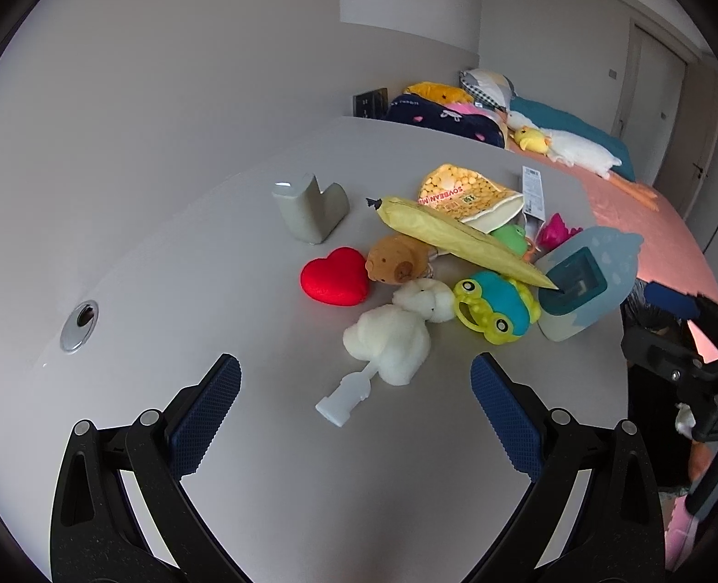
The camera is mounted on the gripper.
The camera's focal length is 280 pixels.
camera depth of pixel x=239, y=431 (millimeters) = 137
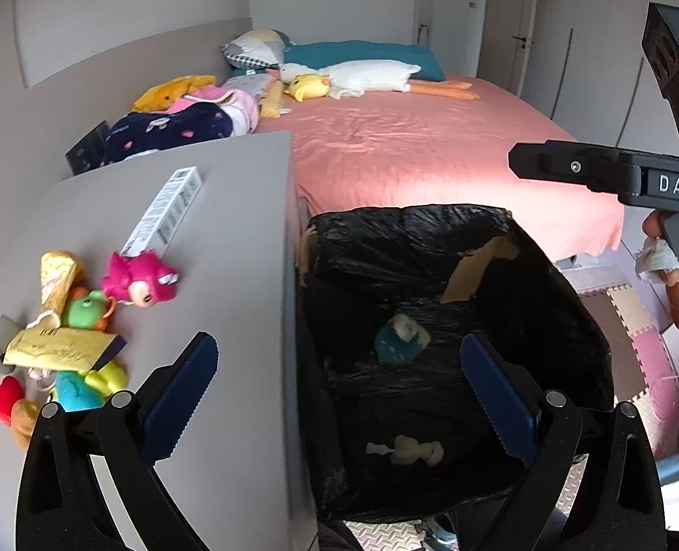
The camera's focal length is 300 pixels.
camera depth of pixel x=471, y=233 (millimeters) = 422
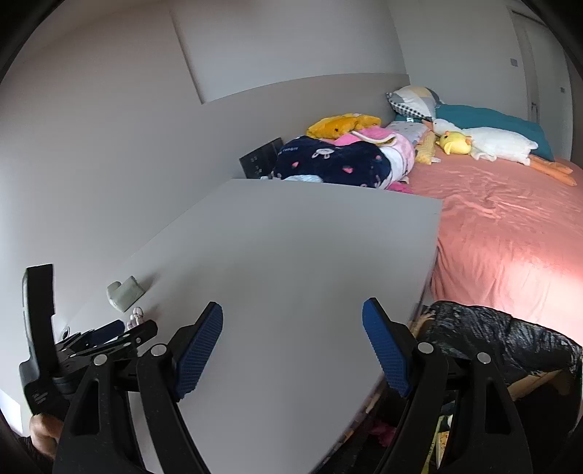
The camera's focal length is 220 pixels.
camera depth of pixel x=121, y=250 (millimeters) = 379
